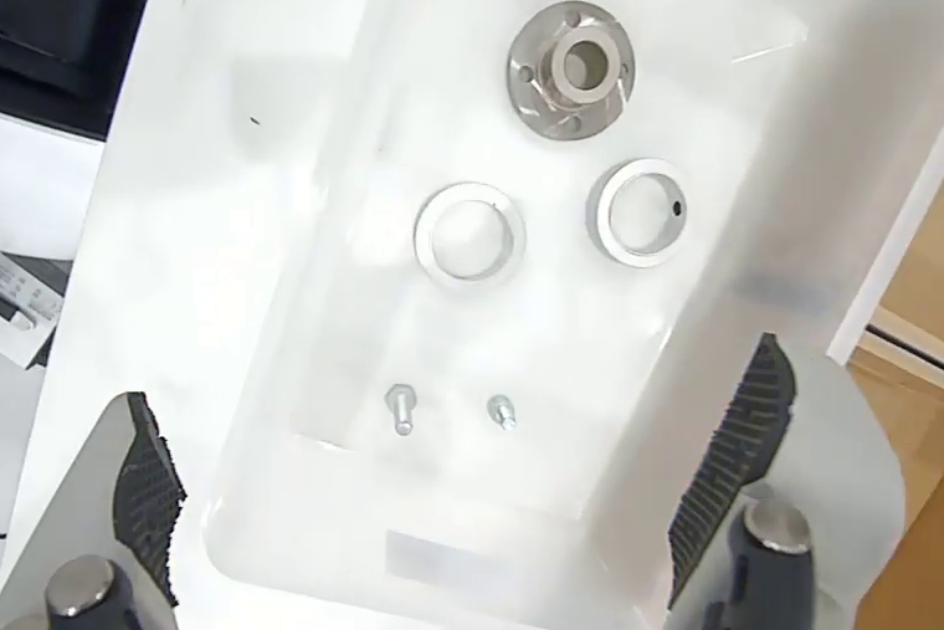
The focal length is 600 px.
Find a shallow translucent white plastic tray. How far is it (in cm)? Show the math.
Position in the image: (816, 9)
Opposite edges: (340, 103), (884, 287)
Span in the image = sqrt((884 - 340)^2 + (287 - 103)^2) = 574 px
Actual span ≈ 22.6 cm
Distance = focal length * actual span / span in the image = 600 * 22.6 / 574 = 23.6 cm
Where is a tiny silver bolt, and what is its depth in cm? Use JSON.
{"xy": [401, 400], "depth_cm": 29.6}
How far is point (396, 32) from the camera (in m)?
0.250
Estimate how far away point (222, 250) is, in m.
0.266
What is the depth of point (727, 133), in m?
0.281
